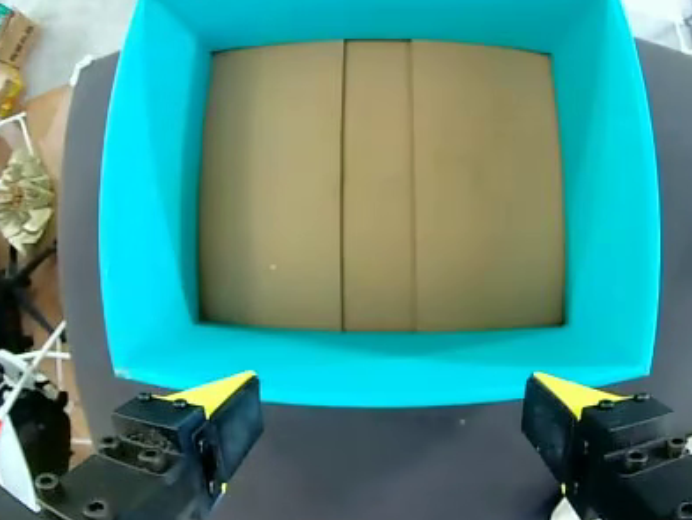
(1) is the camera less than 70 centimetres away from the point at (423, 99)
Return a boolean.
Solution: true
(2) i need the depth for the point at (625, 409)
In centimetres, please. A rough figure will do.
Solution: approx. 6 centimetres
(3) how far away is the point at (317, 275) from the camera in this shot
In centimetres, please. A rough figure will do.
Solution: approx. 34 centimetres
(4) The point at (423, 99) to the point at (317, 275), how far, in centimetres? A rough figure will do.
Solution: approx. 19 centimetres
